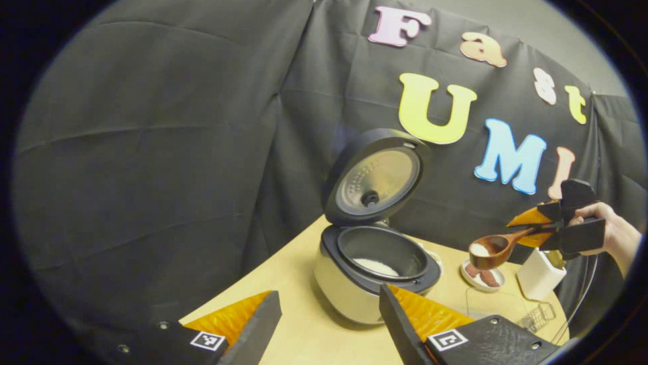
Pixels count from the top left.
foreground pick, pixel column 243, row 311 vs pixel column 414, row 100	pixel column 243, row 311
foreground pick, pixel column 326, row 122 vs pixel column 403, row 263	pixel column 403, row 263
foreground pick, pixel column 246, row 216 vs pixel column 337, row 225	pixel column 337, row 225
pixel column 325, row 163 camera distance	985mm
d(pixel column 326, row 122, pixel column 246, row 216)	620mm
